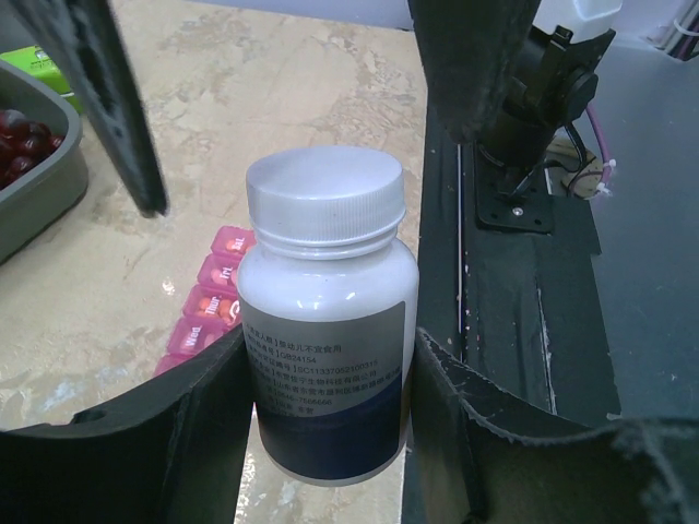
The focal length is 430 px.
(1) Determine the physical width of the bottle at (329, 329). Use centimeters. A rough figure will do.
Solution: 4cm
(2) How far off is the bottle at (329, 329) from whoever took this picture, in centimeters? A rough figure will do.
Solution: 10cm
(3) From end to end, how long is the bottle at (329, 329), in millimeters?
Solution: 96mm
